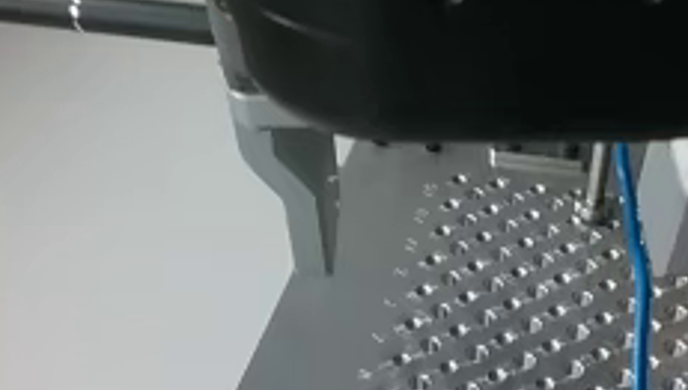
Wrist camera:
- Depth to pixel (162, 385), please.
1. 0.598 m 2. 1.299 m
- 2
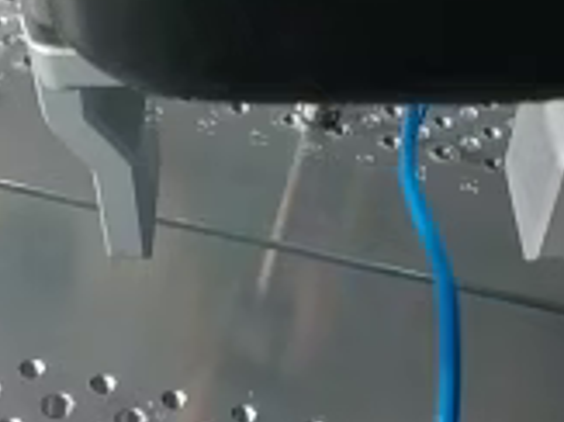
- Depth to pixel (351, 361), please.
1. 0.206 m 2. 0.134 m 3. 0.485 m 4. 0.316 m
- 4
